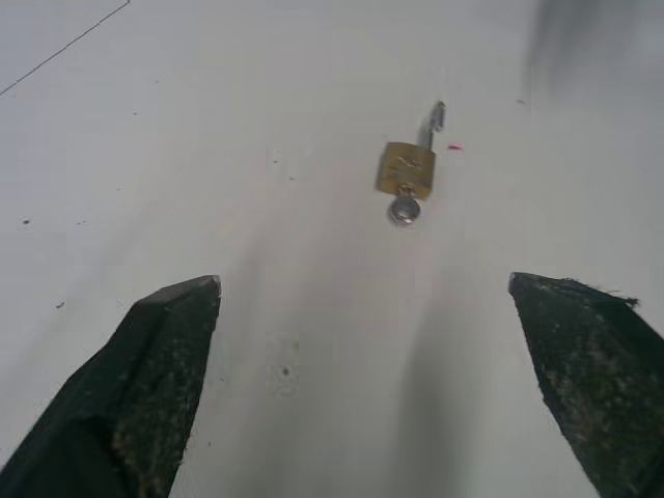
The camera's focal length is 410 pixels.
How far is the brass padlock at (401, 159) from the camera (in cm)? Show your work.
Actual span ≈ 2.4 cm
Endpoints: (383, 156), (433, 165)
Apparent span = sqrt((433 - 383)^2 + (165 - 156)^2) = 51 px
Depth = focal length * actual span / apparent span = 410 * 2.4 / 51 = 19.3 cm
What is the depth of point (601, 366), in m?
0.07
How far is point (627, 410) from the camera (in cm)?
6.4
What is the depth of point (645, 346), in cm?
6.6
